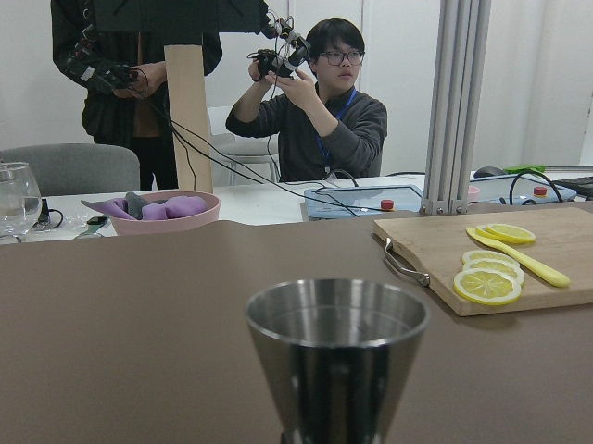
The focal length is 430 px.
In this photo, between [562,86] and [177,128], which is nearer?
[177,128]

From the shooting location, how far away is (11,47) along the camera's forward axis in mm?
2067

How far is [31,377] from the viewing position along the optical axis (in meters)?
0.32

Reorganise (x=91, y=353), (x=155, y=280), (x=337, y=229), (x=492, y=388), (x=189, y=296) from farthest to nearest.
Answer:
(x=337, y=229) → (x=155, y=280) → (x=189, y=296) → (x=91, y=353) → (x=492, y=388)

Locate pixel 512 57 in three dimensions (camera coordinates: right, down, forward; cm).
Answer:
(121.4, -94.0, 241.8)

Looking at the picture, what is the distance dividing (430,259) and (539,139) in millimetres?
2348

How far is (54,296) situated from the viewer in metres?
0.44

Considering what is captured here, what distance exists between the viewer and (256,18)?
3.613 feet

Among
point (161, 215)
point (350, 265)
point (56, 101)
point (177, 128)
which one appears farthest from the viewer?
point (56, 101)

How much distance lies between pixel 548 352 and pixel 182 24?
105.8cm

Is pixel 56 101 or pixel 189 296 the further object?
pixel 56 101

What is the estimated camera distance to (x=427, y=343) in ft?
1.18

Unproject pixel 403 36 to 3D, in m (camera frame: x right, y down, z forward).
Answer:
(0.615, -1.088, 2.488)

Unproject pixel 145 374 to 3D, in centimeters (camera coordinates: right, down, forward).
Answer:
(-11.5, 11.4, 32.7)

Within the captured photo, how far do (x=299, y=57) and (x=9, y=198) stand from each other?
2.580 feet

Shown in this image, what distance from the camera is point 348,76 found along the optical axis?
1.47 metres

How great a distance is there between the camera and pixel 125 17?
1038mm

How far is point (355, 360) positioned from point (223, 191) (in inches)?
46.73

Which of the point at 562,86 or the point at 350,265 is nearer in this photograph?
the point at 350,265

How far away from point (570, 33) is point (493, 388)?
8.285ft

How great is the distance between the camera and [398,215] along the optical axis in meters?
0.66

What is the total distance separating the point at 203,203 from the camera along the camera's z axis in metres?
0.78

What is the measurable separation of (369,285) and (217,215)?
2.188 ft
